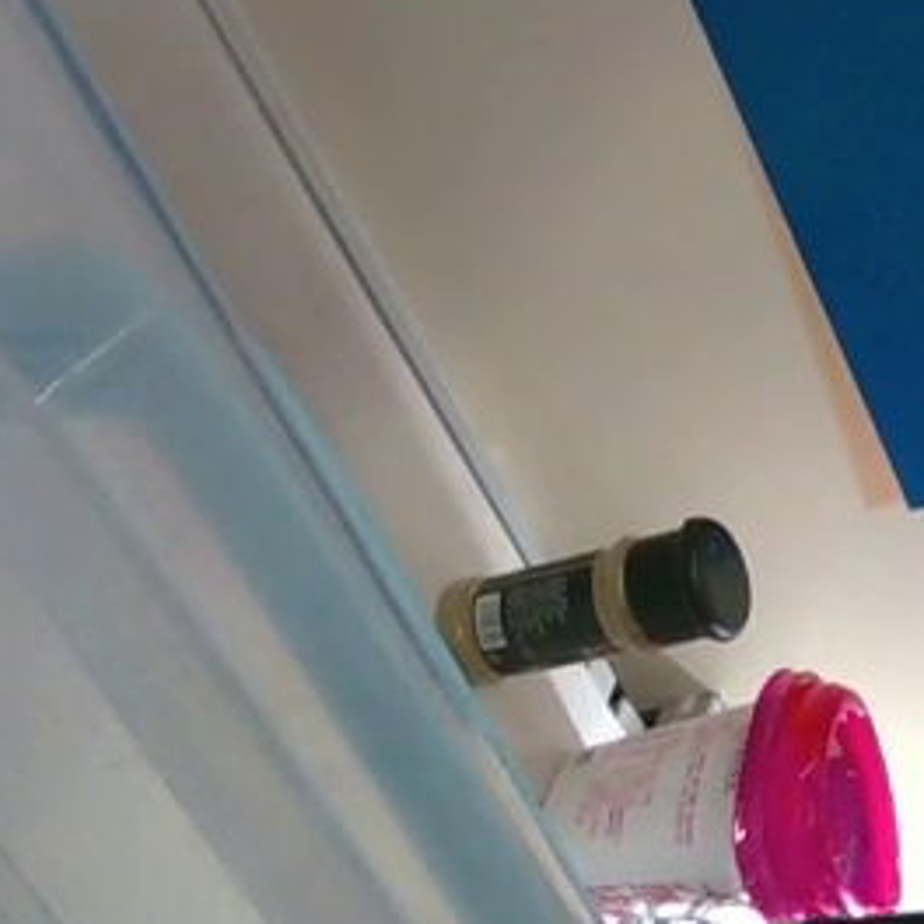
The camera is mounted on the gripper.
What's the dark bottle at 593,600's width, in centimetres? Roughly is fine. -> 4 centimetres
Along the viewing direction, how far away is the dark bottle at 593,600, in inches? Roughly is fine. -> 18 inches
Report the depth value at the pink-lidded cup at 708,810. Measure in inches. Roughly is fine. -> 18 inches
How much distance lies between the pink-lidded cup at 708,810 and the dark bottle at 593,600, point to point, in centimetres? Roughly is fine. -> 8 centimetres
